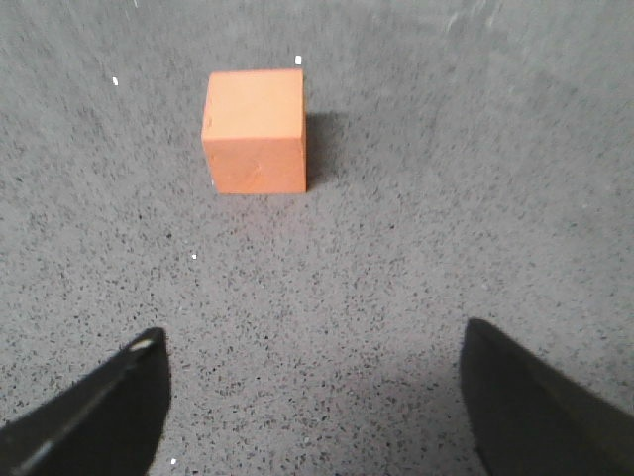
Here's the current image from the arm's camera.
1. Move the end effector until it points at the orange cube — how far in each direction, sideways and vertical?
41 mm left, 27 mm up
2. how far ahead of the gripper tips is the orange cube along its axis
206 mm
